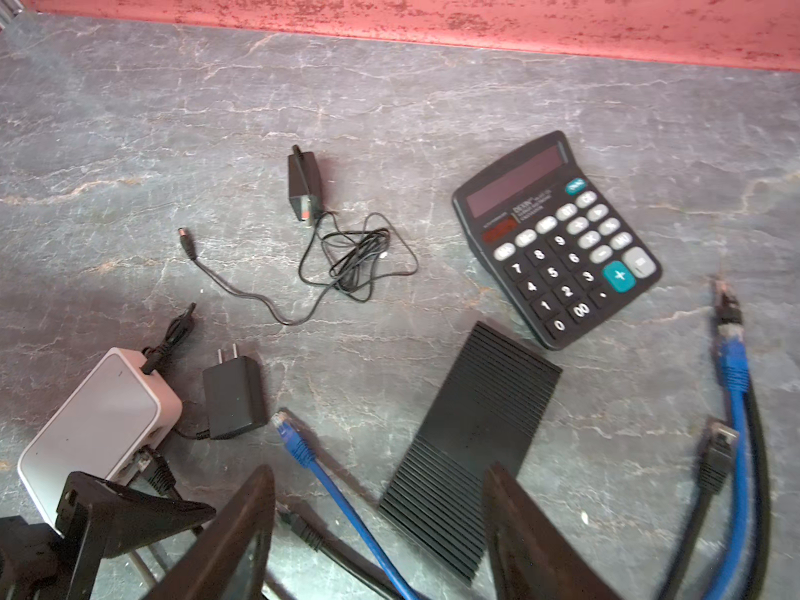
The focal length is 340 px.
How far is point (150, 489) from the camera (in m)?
0.25
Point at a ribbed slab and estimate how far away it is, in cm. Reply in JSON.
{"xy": [471, 441], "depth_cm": 22.2}
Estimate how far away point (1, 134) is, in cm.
42.1
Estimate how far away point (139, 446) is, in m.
0.23
